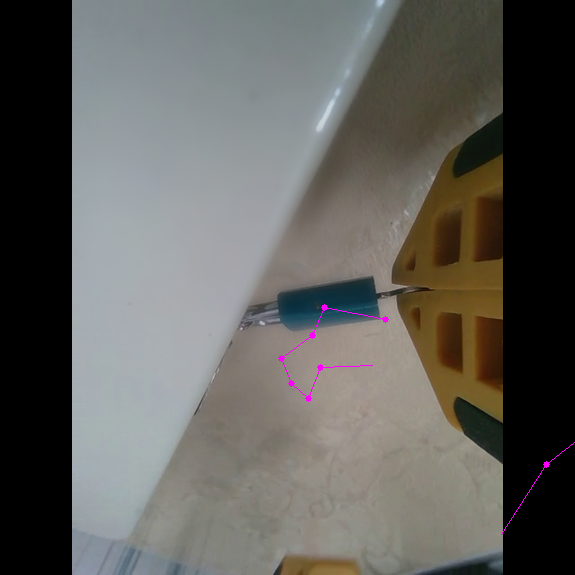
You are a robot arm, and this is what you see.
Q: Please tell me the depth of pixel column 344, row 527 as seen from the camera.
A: 31.3 cm
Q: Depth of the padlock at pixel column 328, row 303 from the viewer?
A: 8.5 cm
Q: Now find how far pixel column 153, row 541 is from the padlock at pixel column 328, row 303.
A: 52.4 cm
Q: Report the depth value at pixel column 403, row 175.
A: 11.6 cm
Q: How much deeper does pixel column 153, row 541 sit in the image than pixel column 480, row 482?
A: 22.9 cm
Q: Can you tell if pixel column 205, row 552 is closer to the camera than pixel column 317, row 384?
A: No
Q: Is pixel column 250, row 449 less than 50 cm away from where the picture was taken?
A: Yes
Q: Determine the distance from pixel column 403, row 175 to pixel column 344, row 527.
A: 31.8 cm
